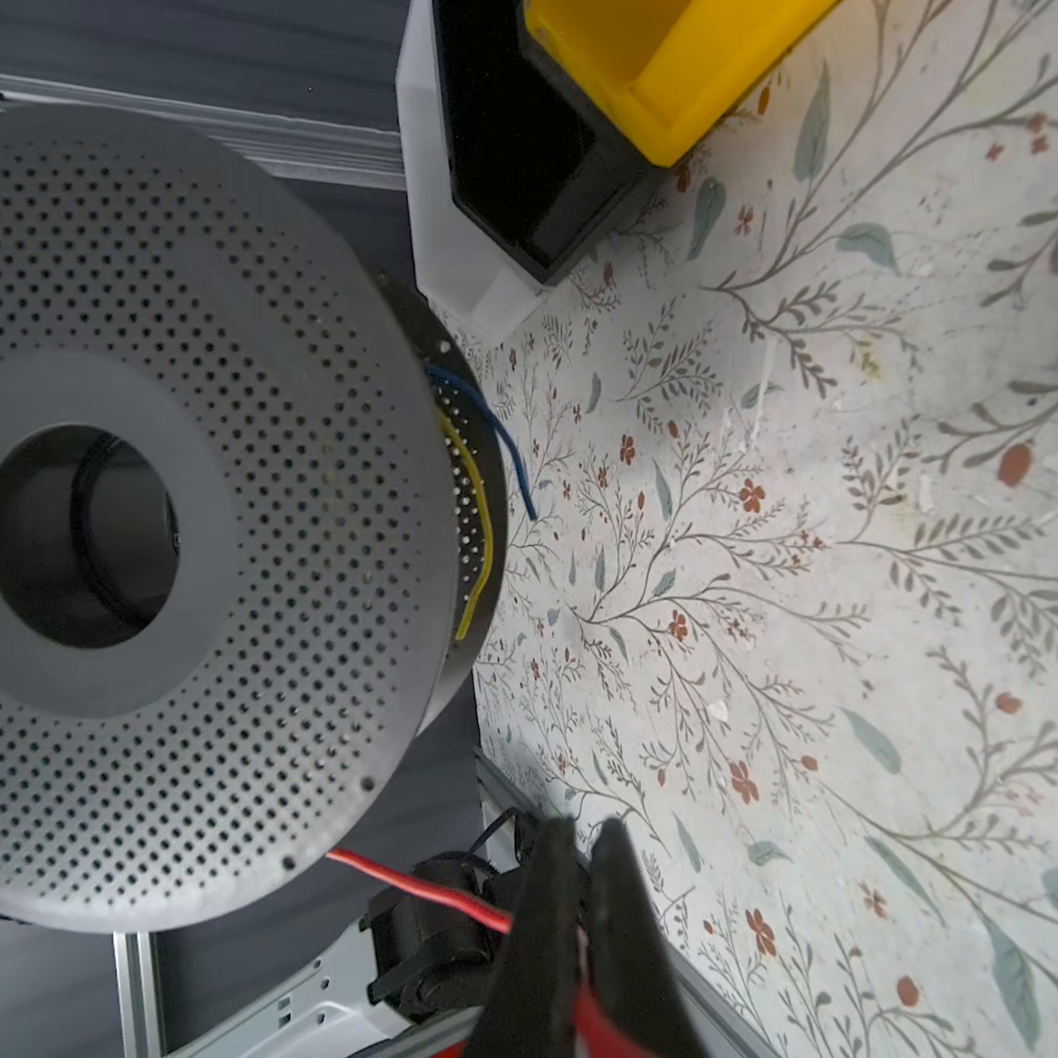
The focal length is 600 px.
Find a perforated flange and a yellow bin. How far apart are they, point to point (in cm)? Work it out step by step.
Perforated flange: at (66, 266), depth ≈ 14.6 cm
Yellow bin: at (662, 58), depth ≈ 19.8 cm
Offset in the image plane ≈ 17.4 cm
Depth offset = 19.8 − 14.6 = 5.2 cm
Straight-line distance = √(offset in the image plane² + depth offset²) = √(17.4² + 5.2²) = 18.2 cm
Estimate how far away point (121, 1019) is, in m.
0.601
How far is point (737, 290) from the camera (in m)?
0.243
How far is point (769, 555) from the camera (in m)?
0.241
